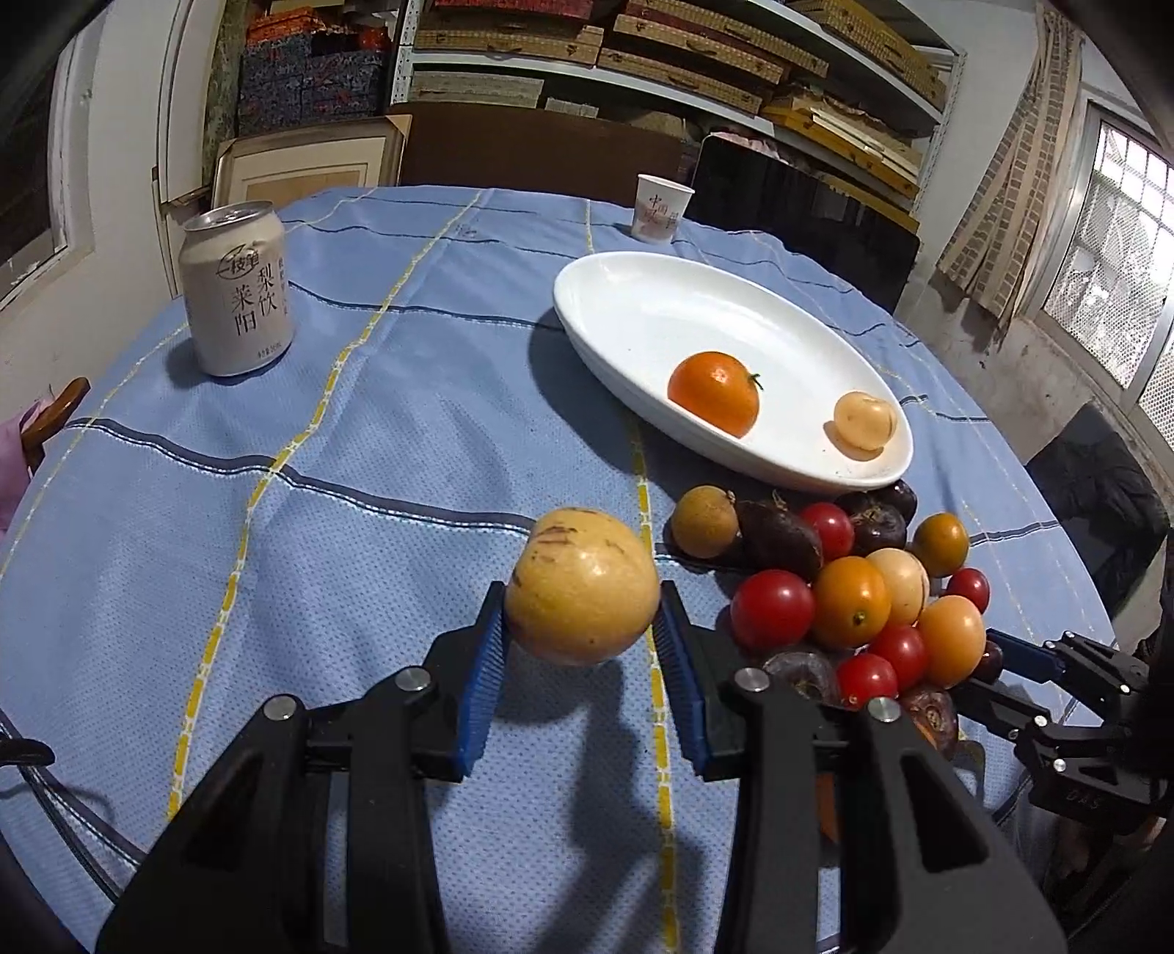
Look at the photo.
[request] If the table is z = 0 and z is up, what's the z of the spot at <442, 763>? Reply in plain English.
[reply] Relative to the table, the height of the spot at <442, 763> is 2.3 inches.
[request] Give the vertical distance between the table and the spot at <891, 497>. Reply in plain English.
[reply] Measured up from the table, the spot at <891, 497> is at 0.8 inches.
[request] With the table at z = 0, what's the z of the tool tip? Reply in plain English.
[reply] The tool tip's height over the table is 0.8 inches.
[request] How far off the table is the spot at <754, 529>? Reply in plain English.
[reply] The spot at <754, 529> is 1.0 inches above the table.
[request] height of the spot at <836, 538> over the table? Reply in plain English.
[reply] Measured up from the table, the spot at <836, 538> is at 0.8 inches.
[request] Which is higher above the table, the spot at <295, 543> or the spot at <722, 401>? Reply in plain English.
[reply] The one that's higher is the spot at <722, 401>.
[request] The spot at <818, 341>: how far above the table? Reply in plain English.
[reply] The spot at <818, 341> is 1.0 inches above the table.
